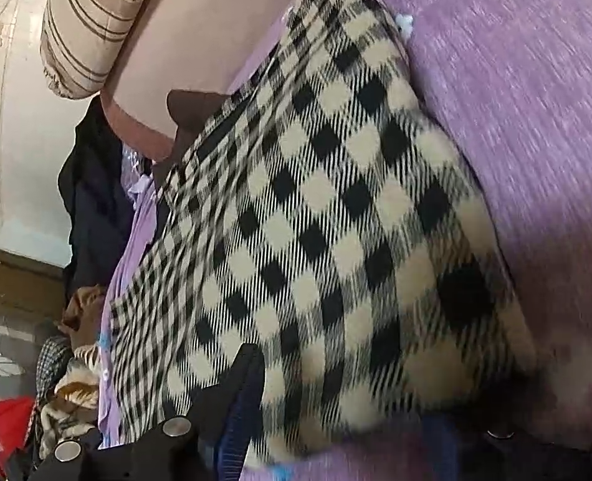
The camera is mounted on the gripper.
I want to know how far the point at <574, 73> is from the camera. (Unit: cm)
8.7

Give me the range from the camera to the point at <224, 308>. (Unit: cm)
19.3

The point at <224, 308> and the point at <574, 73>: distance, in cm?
18.4

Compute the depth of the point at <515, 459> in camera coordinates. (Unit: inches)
2.4

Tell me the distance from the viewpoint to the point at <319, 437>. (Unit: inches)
4.7

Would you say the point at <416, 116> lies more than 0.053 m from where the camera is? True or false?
True.

